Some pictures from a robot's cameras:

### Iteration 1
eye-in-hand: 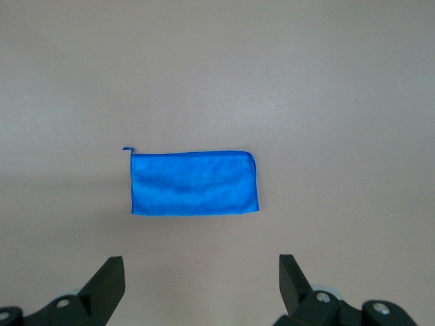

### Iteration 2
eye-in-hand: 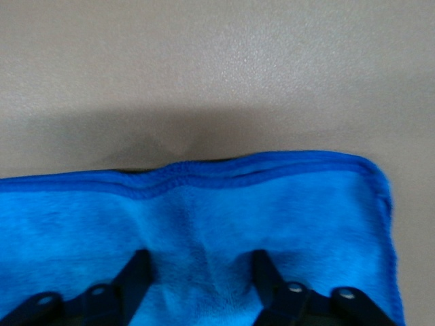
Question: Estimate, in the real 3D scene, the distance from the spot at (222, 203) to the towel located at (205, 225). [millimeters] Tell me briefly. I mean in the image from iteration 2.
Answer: 15 mm

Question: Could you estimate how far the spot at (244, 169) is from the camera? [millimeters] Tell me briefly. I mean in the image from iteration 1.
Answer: Close to 626 mm.


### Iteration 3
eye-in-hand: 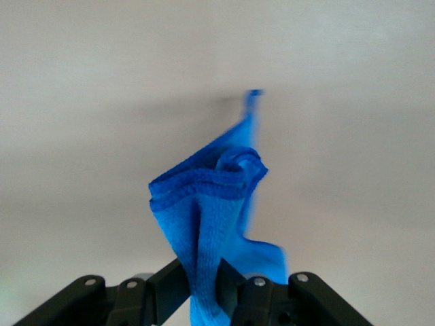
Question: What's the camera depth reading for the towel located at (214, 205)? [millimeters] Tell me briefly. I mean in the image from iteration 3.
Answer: Estimated at 130 mm.

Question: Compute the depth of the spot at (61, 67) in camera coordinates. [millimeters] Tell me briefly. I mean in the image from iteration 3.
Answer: 384 mm from the camera.


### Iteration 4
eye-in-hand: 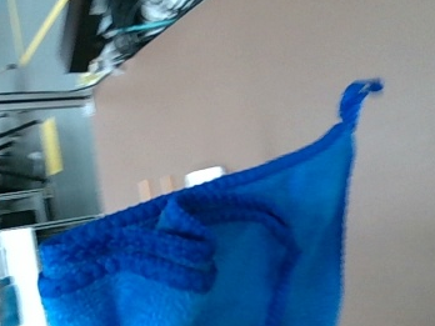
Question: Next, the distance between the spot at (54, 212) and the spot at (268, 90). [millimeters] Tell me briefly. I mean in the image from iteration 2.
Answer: The distance is about 134 mm.

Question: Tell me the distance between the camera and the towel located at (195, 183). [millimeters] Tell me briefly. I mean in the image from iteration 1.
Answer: Its depth is about 630 mm.

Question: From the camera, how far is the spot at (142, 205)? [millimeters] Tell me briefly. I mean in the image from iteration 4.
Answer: It's roughly 125 mm from the lens.

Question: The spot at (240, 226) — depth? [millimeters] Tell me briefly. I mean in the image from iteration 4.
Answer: Estimated at 136 mm.

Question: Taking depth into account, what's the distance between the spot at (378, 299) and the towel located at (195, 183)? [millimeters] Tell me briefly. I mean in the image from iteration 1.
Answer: It comes to 554 mm.

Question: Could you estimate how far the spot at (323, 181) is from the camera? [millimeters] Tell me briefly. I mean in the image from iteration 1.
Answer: 631 mm or so.

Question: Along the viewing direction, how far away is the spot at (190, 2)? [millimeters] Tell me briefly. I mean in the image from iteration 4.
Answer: 965 mm or so.

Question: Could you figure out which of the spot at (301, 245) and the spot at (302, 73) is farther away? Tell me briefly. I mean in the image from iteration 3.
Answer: the spot at (301, 245)

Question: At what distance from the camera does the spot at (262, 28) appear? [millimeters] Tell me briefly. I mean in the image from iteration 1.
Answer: Close to 591 mm.

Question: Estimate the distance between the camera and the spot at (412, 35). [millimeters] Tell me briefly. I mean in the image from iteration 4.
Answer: Around 618 mm.

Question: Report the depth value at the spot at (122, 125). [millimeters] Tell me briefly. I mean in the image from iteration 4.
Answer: About 1265 mm.

